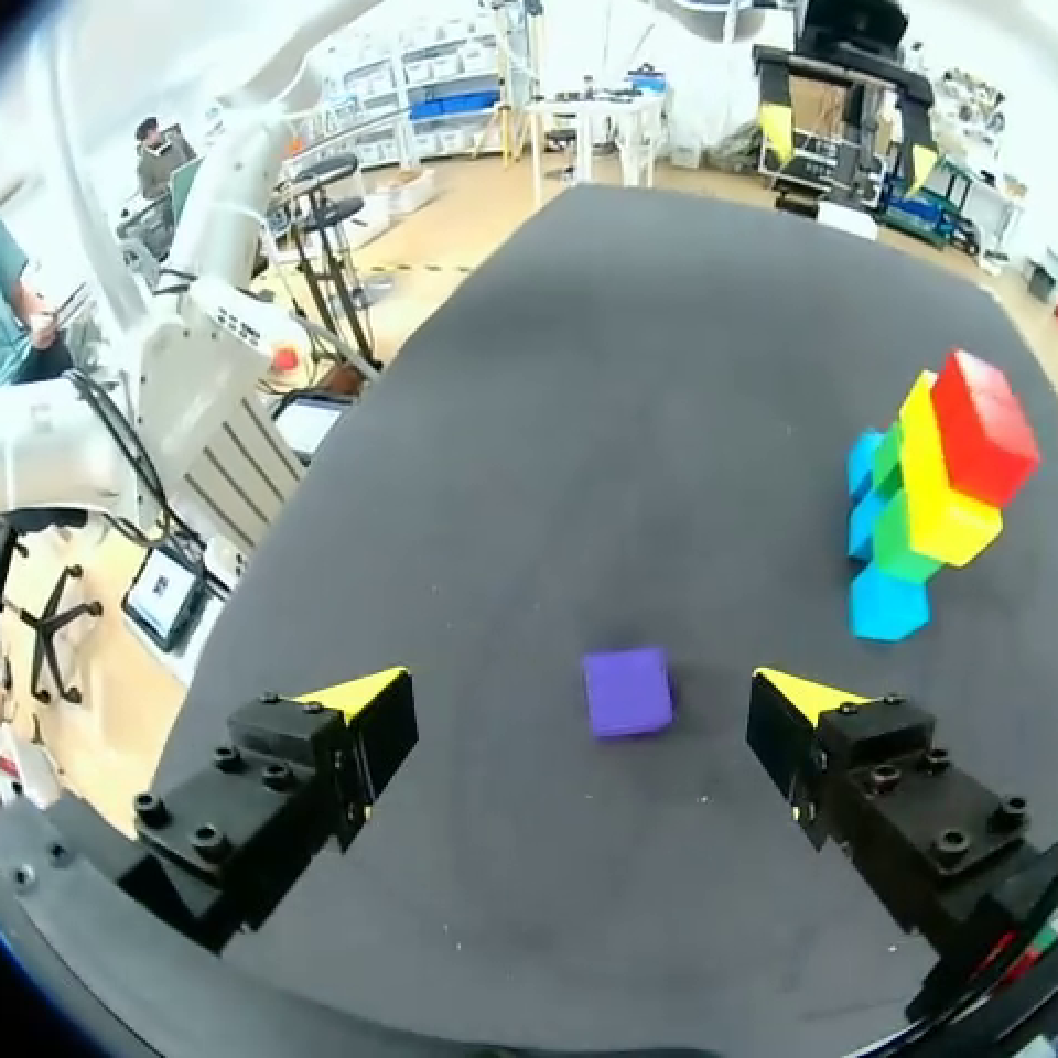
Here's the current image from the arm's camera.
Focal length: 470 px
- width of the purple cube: 3 cm
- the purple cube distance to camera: 16 cm
